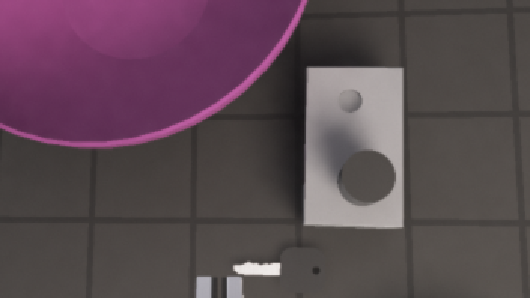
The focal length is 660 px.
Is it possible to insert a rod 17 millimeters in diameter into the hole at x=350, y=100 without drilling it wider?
no

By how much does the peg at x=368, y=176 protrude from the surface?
around 30 millimeters

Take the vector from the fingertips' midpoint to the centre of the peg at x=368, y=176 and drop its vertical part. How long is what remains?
around 66 millimeters

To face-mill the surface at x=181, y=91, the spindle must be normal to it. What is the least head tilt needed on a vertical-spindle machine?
around 41 deg

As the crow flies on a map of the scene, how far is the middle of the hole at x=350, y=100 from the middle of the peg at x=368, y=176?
around 40 millimeters

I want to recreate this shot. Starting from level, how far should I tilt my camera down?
around 82 deg

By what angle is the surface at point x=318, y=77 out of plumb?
around 90 deg

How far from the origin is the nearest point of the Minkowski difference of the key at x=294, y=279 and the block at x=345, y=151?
around 11 millimeters

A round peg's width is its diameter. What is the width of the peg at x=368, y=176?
around 23 millimeters

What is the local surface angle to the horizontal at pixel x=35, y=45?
around 37 deg

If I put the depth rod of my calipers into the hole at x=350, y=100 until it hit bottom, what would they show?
around 3 millimeters

